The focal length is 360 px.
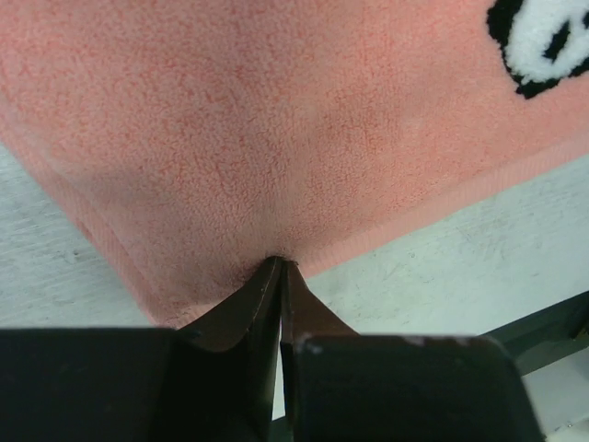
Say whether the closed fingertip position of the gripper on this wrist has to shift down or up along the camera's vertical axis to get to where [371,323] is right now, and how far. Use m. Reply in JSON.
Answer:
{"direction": "down", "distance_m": 0.040}

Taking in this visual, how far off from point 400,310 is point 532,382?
306 millimetres

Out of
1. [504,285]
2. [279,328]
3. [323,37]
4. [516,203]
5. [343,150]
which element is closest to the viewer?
[279,328]

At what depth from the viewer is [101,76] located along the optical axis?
0.292 feet

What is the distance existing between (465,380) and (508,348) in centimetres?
34.0

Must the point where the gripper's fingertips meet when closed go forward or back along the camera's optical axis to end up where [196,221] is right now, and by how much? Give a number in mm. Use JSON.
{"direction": "back", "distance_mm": 27}

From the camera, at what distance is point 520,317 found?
277 mm

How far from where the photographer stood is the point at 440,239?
18.0 centimetres

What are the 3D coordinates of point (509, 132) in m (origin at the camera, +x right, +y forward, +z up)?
(0.086, 0.143, 0.037)

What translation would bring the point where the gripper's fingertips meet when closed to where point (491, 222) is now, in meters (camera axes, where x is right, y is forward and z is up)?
(0.108, 0.037, 0.019)

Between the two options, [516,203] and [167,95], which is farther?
[516,203]

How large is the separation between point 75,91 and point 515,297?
28.1cm

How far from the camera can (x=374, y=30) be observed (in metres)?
0.102

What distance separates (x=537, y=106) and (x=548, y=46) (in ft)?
0.076

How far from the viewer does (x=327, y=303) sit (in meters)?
0.182

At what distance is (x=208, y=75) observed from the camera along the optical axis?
96 mm

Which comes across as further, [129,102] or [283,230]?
[283,230]

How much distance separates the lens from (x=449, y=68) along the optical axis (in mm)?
117

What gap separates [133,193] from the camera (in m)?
0.110

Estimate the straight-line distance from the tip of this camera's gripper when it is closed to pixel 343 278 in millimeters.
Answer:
39

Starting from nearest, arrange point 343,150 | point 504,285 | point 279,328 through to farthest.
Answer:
point 279,328
point 343,150
point 504,285

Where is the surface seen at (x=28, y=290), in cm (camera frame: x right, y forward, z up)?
(-8.9, 12.1, -2.2)

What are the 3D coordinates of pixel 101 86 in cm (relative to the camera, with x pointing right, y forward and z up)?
(-4.8, 9.0, 3.5)

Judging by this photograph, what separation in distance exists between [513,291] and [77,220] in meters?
0.261

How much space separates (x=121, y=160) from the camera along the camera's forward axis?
4.04 inches

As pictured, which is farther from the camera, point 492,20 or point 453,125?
point 453,125

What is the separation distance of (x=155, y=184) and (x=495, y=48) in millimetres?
118
